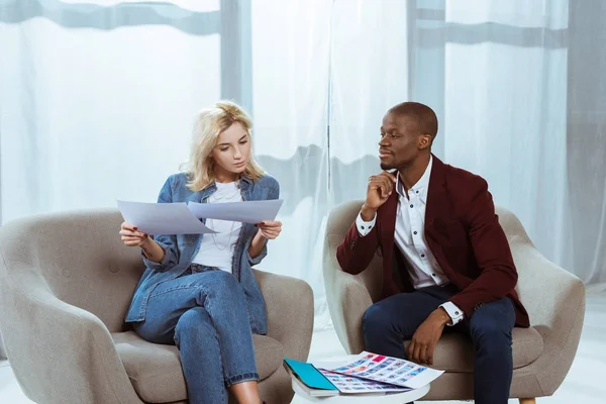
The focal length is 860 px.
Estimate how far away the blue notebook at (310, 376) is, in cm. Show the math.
Edges: (284, 359), (337, 390)
True size ≈ 14.6 cm
Size in pixels = √((337 − 284)² + (390 − 359)²) = 61 px
Depth = focal length × true size / size in pixels = 860 × 14.6 / 61 = 205.8 cm
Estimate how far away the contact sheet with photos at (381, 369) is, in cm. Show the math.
Edges: (322, 361), (429, 383)
True size ≈ 26.5 cm
Size in pixels = √((429 − 322)² + (383 − 361)²) = 109 px
Depth = focal length × true size / size in pixels = 860 × 26.5 / 109 = 209.1 cm
